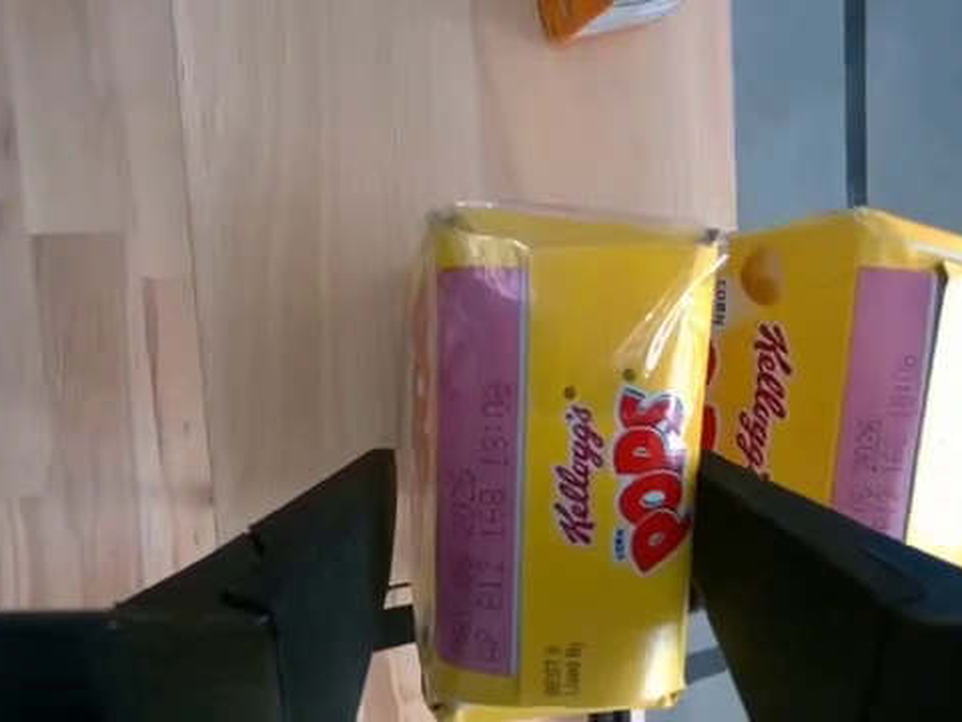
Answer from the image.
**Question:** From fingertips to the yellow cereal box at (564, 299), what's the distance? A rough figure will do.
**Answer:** Roughly 0.04 m.

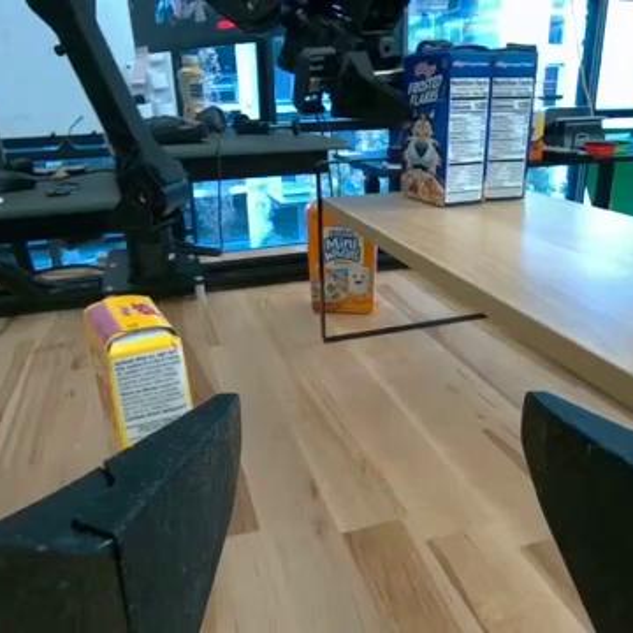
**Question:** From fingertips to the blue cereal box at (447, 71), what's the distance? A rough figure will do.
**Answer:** Roughly 0.40 m.

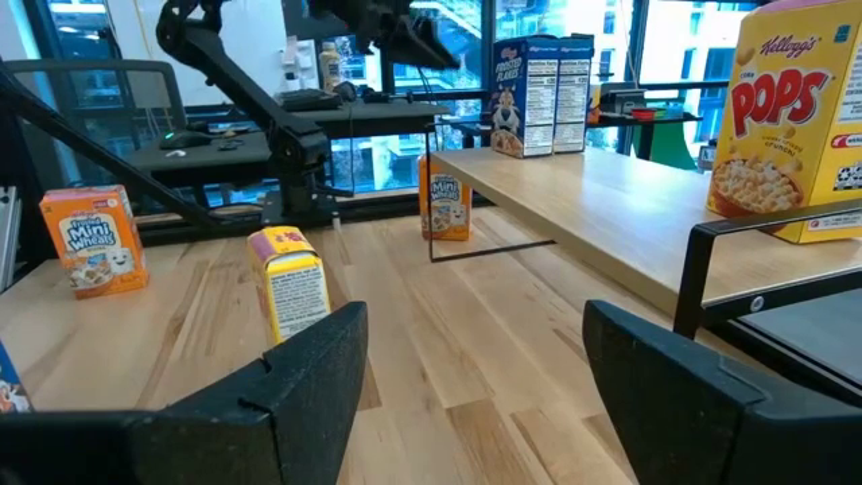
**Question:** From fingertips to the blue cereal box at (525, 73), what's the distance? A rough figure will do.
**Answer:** Roughly 0.40 m.

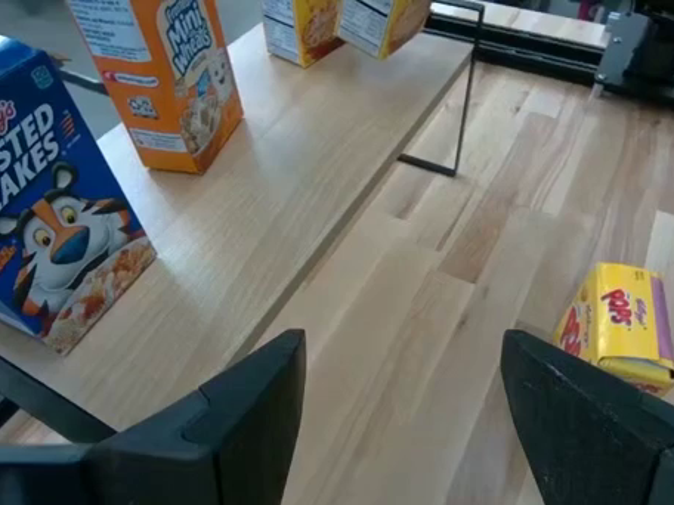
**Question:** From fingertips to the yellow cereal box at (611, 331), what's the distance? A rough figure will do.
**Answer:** Roughly 0.20 m.

